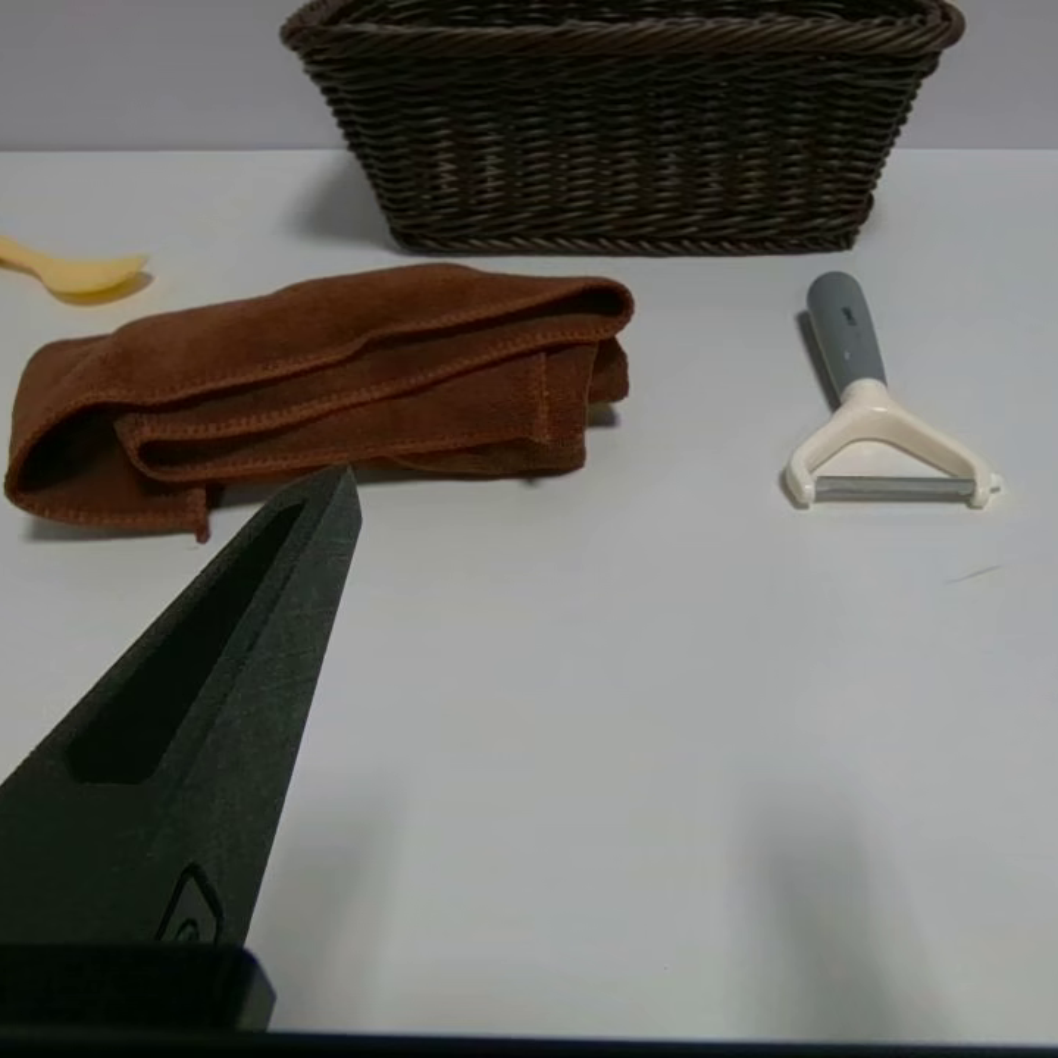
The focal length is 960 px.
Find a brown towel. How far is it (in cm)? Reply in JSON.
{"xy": [423, 365], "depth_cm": 30.5}
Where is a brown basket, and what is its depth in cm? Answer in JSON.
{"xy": [573, 127], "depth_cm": 43.3}
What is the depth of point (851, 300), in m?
0.382
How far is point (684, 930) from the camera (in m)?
0.201
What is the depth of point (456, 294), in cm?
30.9
